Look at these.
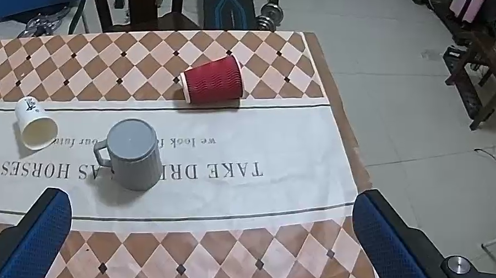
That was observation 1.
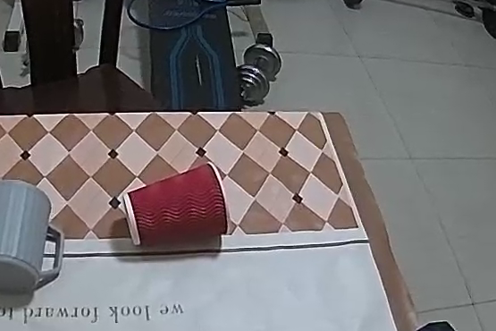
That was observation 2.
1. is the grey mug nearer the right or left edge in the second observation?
Left
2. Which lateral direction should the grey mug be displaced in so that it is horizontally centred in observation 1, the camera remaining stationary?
Right
